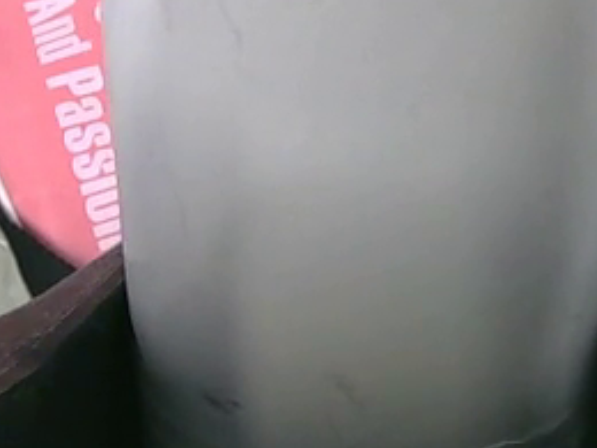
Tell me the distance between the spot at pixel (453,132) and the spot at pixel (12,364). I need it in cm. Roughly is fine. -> 5
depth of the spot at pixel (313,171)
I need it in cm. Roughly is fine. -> 9
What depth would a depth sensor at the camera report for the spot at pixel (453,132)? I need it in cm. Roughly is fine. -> 8
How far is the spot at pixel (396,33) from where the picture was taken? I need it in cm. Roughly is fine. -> 8
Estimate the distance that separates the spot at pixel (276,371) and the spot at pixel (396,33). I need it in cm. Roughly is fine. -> 4
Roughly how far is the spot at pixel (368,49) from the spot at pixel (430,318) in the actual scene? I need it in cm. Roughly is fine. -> 3
